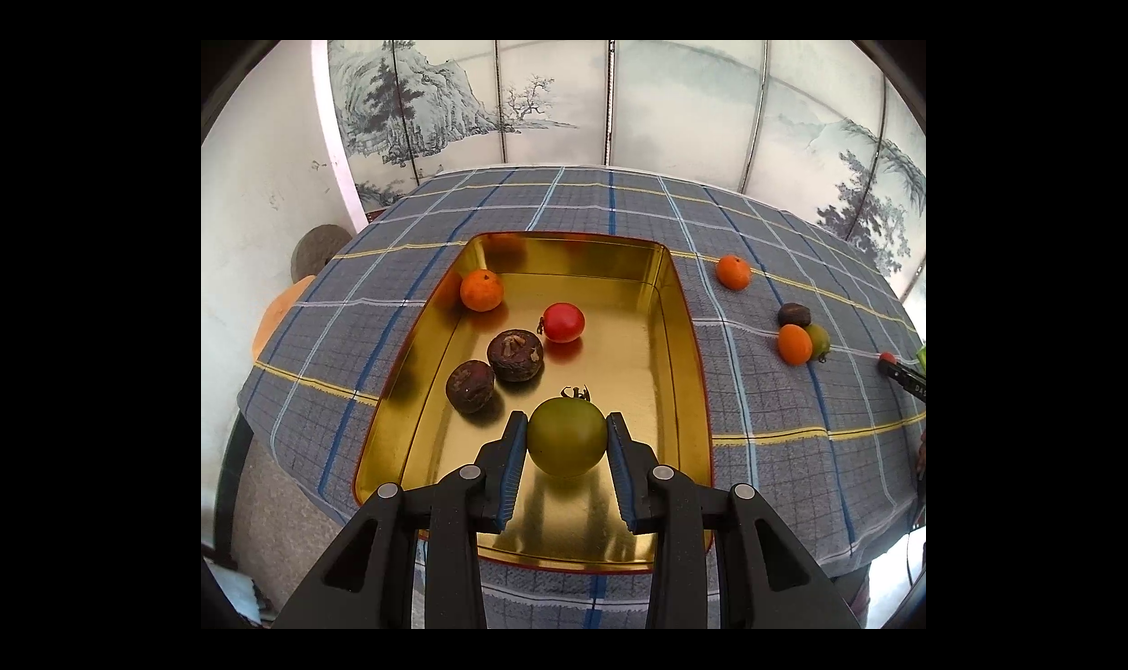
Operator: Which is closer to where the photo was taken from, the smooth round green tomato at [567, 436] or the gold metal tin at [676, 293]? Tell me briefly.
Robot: The smooth round green tomato is closer to the camera.
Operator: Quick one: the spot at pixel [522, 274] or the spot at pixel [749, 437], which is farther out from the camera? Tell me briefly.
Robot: I think the spot at pixel [522, 274].
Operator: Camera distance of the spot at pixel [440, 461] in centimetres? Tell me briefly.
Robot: Looks like 15.5 centimetres.
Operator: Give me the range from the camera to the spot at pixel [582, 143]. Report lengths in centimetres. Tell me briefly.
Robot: 77.3 centimetres from the camera.
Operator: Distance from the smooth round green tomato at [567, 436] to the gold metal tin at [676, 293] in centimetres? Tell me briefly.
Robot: Around 14.1 centimetres, point to point.
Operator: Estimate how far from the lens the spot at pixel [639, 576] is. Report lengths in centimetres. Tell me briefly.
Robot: Somewhere near 11.2 centimetres.
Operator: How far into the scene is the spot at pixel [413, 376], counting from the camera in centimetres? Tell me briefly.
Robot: Maybe 16.2 centimetres.
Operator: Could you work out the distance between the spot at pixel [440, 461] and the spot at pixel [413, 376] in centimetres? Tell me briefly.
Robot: Best guess: 5.7 centimetres.
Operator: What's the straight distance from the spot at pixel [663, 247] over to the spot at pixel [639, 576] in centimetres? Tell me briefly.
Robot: Best guess: 23.9 centimetres.
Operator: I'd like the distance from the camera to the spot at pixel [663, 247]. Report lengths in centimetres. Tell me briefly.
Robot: Maybe 21.4 centimetres.
